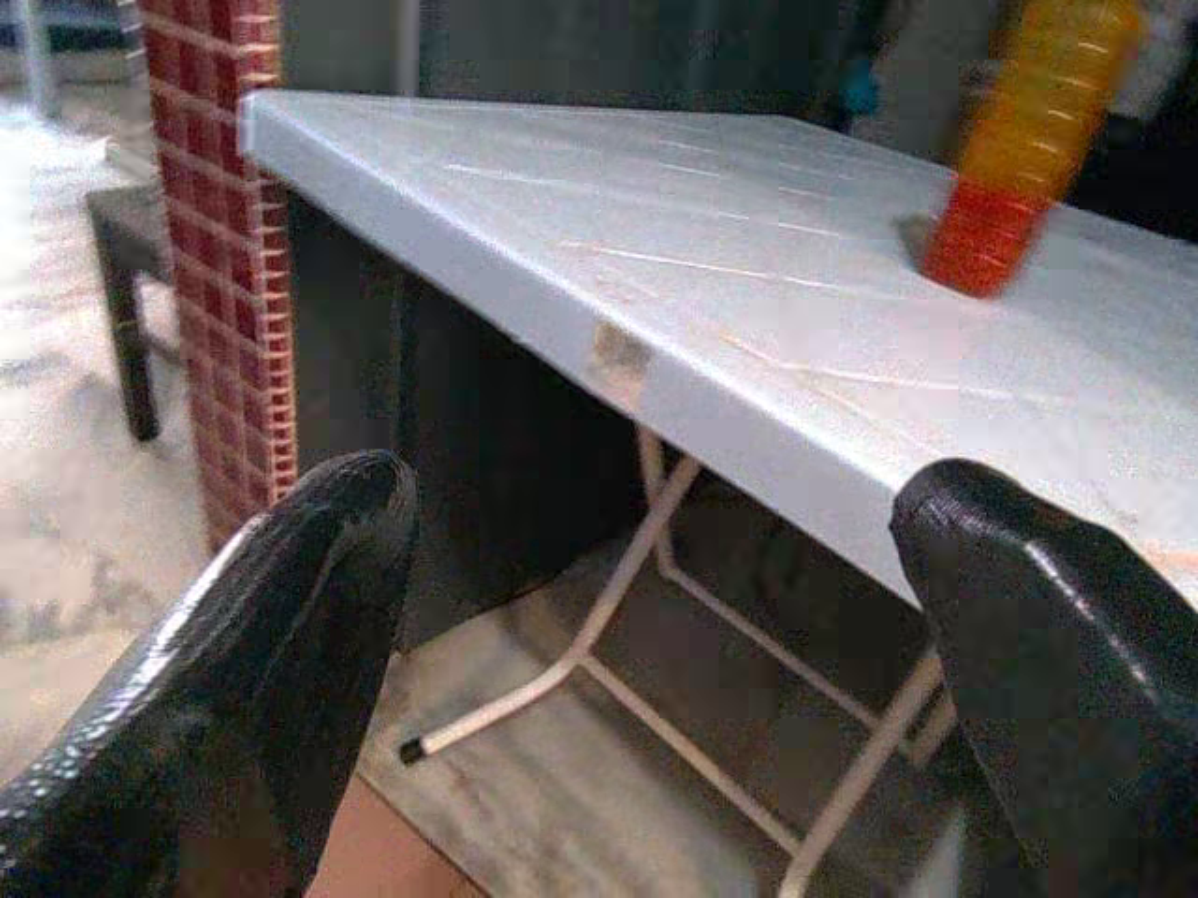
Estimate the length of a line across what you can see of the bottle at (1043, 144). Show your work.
True span ≈ 6.4 cm
Opposite edges: (973, 113), (1082, 162)
Span in the image = √((1082 - 973)² + (162 - 113)²) = 120 px
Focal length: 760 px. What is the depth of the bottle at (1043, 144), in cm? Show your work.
Distance from the camera = focal length × true span / span in the image = 760 × 6.4 / 120 = 40.5 cm
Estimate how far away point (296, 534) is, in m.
0.07
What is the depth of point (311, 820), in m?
0.07
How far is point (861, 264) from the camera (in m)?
0.45
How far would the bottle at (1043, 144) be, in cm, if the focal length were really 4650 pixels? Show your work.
Distance from the camera = focal length × true span / span in the image = 4650 × 6.4 / 120 = 248.0 cm
